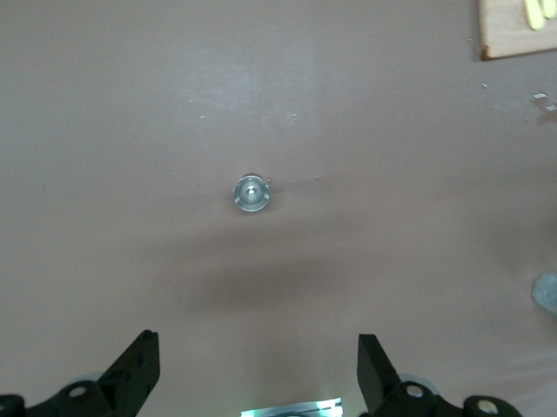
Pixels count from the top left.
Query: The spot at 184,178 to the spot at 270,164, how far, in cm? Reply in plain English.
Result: The estimated distance from the spot at 270,164 to the spot at 184,178 is 14.4 centimeters.
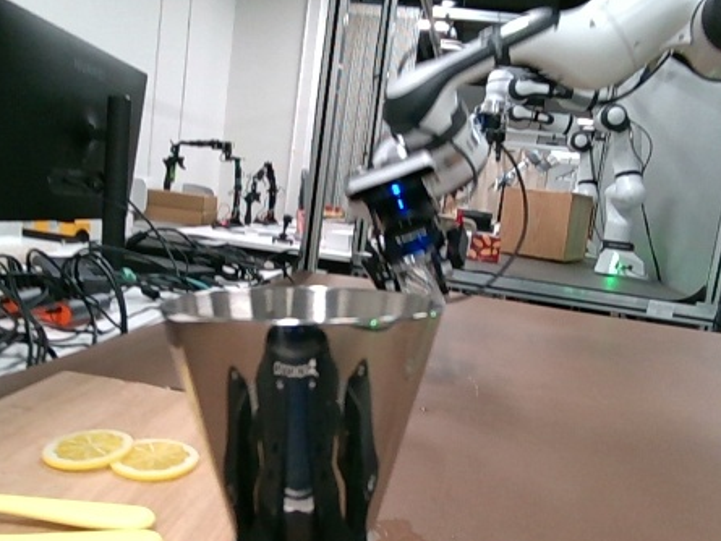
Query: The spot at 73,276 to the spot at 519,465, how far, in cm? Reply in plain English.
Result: The estimated distance from the spot at 519,465 to the spot at 73,276 is 65.5 centimeters.
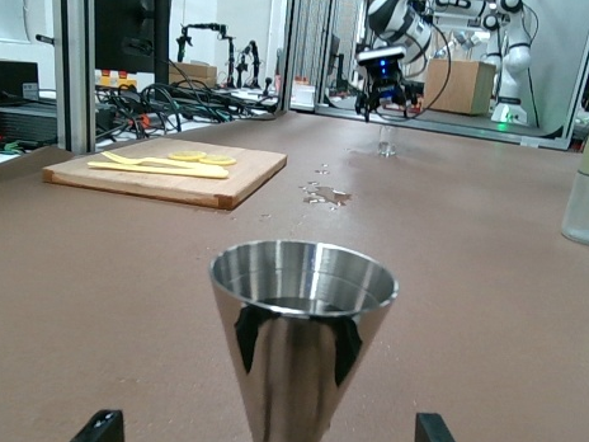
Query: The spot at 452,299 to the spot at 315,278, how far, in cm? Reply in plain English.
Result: The estimated distance from the spot at 315,278 to the spot at 452,299 is 28.8 centimeters.
